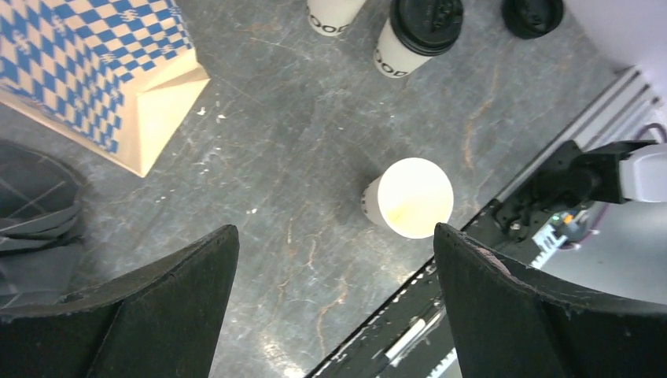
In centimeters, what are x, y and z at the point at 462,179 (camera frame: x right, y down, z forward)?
(18.7, -1.7, 51.1)

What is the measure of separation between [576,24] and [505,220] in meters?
0.377

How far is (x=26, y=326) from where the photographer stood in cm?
4.8

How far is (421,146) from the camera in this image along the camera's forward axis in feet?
1.641

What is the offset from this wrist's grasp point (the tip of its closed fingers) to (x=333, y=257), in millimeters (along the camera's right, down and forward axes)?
(-6, 71, 309)

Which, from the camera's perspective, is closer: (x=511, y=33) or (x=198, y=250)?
(x=198, y=250)

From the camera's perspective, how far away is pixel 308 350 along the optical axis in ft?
1.447

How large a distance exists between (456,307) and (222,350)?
0.384 m

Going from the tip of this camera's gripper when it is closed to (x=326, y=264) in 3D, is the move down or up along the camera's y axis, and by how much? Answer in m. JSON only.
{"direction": "down", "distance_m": 0.081}

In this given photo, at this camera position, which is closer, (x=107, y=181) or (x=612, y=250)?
(x=107, y=181)

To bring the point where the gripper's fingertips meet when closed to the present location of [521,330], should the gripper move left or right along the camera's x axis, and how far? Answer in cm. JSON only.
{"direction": "right", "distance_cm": 4.4}

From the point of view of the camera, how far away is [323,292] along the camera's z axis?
45.1 centimetres

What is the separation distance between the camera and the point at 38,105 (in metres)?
0.203

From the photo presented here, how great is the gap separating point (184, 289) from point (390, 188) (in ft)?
1.095

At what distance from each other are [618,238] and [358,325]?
18.42 inches

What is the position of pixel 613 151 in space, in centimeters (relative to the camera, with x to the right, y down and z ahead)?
(33.0, -4.6, 40.3)

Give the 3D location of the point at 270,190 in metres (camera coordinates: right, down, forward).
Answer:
(-0.089, 0.000, 0.447)

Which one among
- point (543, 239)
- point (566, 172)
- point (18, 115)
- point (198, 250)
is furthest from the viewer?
point (543, 239)

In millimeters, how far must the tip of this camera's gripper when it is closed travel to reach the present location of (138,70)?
294

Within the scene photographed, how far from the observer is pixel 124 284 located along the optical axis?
0.084 metres

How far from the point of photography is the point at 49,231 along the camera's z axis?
1.075 feet

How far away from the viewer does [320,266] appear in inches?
17.83

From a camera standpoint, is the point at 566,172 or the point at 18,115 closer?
the point at 18,115

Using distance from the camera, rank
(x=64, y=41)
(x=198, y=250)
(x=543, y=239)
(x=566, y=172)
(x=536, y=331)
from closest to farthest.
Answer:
(x=536, y=331) < (x=198, y=250) < (x=64, y=41) < (x=566, y=172) < (x=543, y=239)

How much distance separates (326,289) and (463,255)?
0.362m

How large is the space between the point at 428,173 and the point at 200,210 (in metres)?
0.282

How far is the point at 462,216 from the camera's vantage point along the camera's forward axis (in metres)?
0.506
